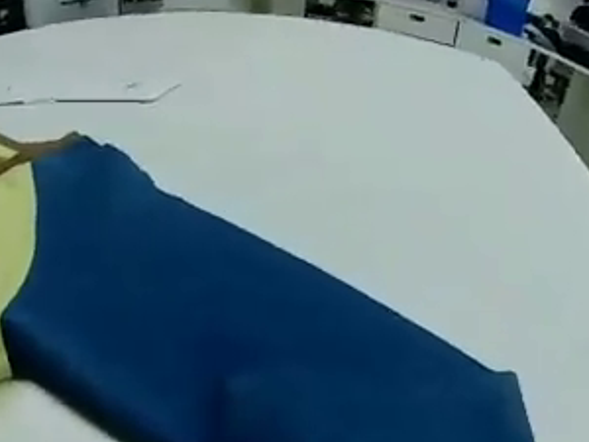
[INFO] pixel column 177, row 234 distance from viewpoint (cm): 19.4
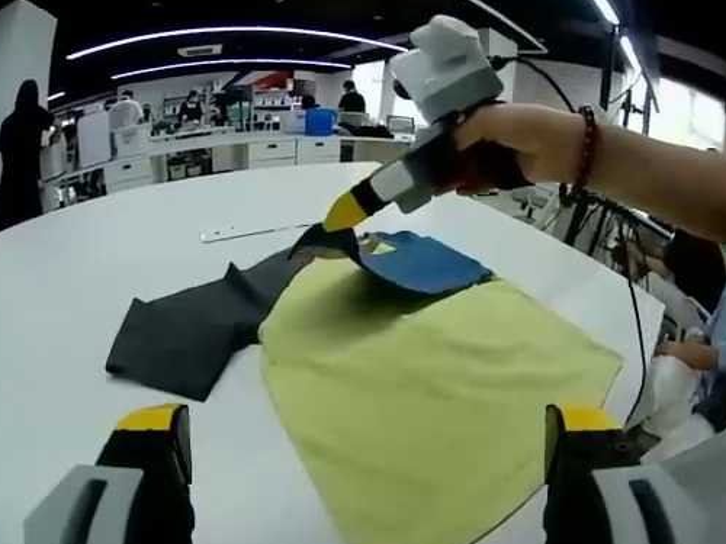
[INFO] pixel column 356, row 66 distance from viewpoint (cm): 610.4
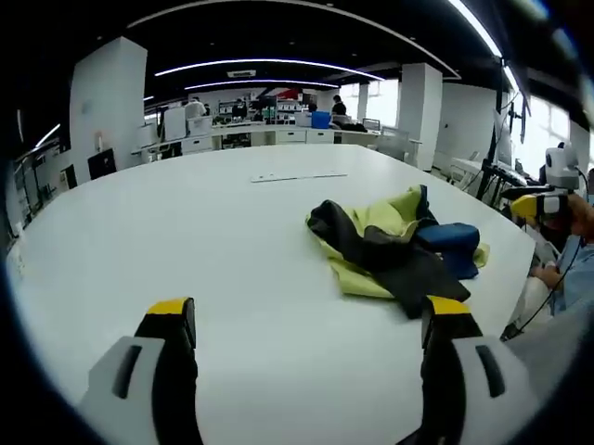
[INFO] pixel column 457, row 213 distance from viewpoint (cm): 40.5
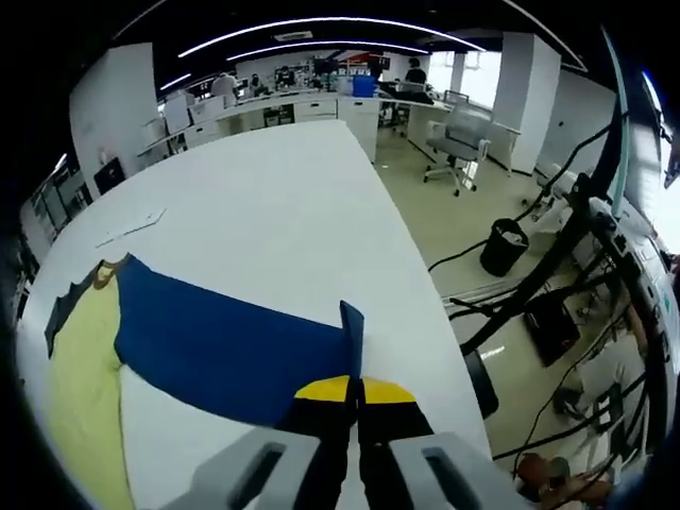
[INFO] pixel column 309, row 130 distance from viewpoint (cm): 59.7
